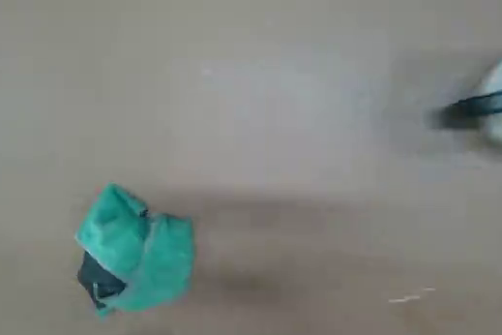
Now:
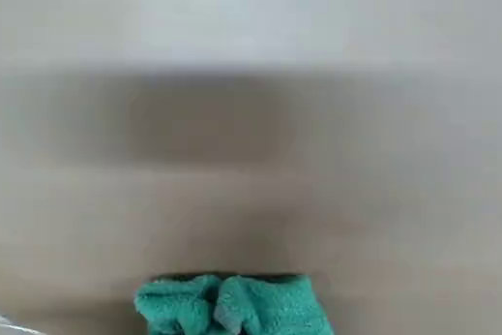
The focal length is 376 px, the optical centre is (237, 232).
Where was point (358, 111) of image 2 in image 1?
[469, 203]
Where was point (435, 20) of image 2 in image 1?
[499, 173]
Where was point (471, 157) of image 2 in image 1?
out of view
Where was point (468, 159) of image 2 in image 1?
out of view
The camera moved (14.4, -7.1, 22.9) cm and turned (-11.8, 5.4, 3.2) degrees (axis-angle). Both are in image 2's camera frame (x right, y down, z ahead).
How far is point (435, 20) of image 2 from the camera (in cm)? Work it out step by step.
Match in image 1: (499, 173)
Lens distortion: small
Without the rotation = (499, 173) rotated by (11.8, -5.4, -3.2) degrees = (457, 82)
Shift in y = 82 - 20 = 62 px
Pixels from centre = 82 - 232 = -150 px
Depth = (focal length * move down - pixels from centre * move ahead) / shift = (376 * (-7.1) - (-150) * 22.9) / 62 = (-2669.6 - (-3435)) / 62 = 765.4 / 62 = 12.3 cm
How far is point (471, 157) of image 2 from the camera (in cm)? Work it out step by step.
Match in image 1: out of view, so can't triangulate
Estimated depth ~ 14.7 cm
